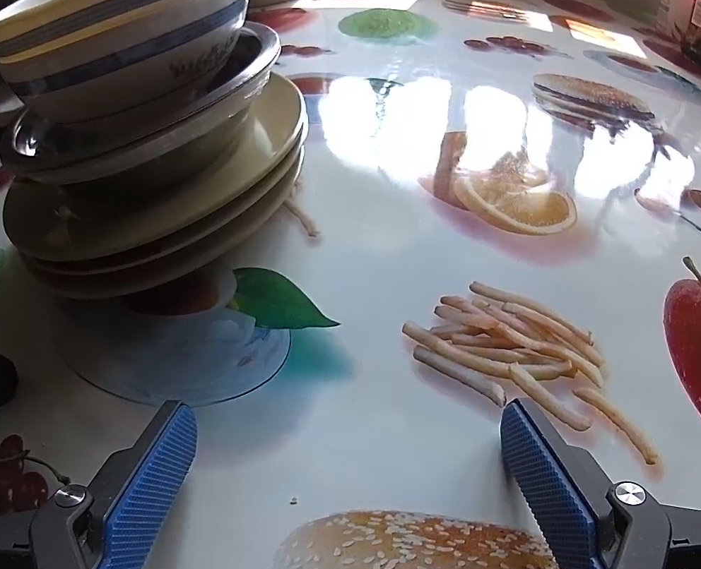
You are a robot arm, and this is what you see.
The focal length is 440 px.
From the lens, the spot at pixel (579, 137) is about 21cm away.
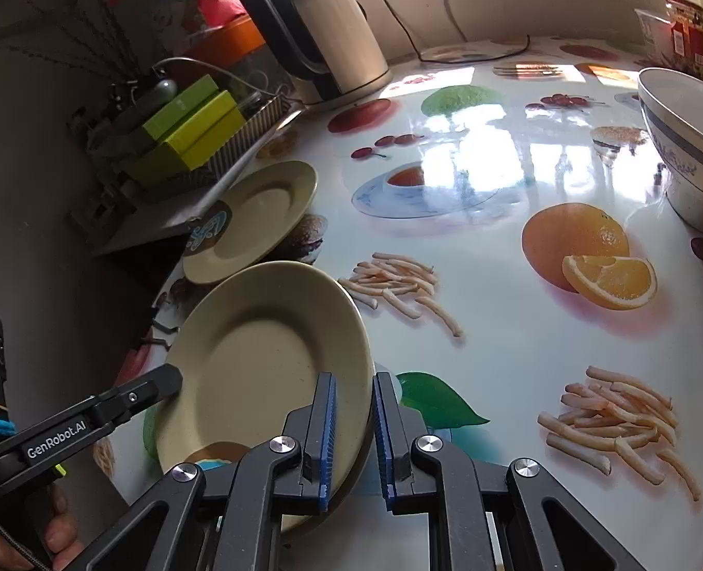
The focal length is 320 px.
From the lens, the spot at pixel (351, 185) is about 26cm away.
